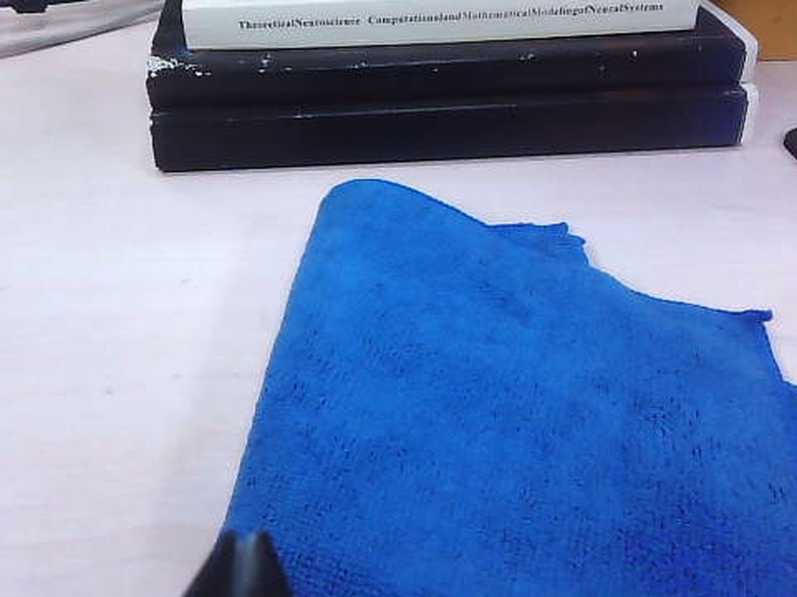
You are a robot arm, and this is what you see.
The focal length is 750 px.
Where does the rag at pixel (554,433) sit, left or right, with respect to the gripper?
Hmm, right.
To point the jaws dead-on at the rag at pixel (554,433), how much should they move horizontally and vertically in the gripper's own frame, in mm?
It's 77 millimetres to the right and 79 millimetres down in the gripper's frame.
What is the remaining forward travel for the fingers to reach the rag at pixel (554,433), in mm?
Estimated 99 millimetres.
